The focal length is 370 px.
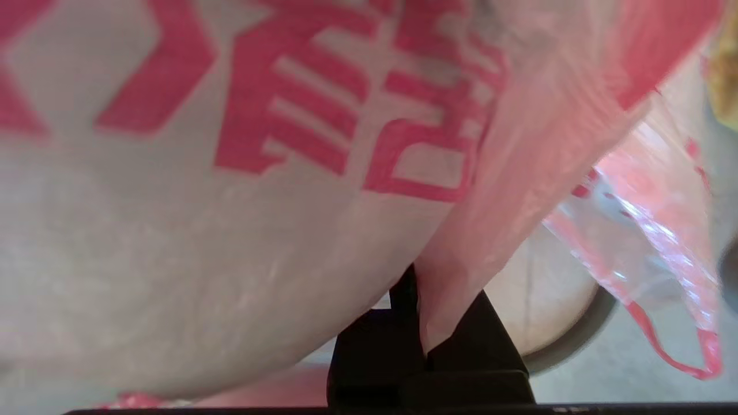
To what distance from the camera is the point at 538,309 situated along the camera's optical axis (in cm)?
41.1

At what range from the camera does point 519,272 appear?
0.402 m

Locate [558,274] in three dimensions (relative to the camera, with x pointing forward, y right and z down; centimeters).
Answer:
(40.3, 20.4, 7.0)

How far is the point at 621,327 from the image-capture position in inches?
16.46

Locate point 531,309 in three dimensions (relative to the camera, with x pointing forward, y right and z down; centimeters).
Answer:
(41.0, 17.8, 11.0)

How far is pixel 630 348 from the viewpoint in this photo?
425 mm

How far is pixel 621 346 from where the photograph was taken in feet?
1.389

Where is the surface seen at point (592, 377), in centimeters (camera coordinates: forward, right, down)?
(42.9, 25.8, 19.4)

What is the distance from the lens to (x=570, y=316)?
414 mm

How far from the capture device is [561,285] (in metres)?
0.407

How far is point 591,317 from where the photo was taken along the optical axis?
1.361ft

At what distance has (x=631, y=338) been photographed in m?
0.422
